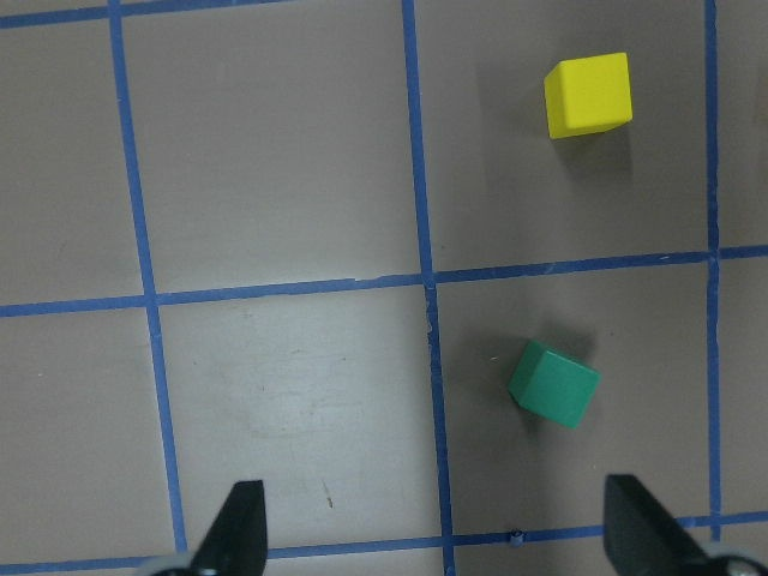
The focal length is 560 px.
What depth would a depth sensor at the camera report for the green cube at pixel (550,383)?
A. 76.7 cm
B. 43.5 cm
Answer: B
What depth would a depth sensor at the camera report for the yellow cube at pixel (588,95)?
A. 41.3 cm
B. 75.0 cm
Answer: A
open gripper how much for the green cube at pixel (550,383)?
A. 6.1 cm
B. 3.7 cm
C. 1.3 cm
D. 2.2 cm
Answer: A
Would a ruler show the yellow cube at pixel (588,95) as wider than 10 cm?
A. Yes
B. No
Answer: B
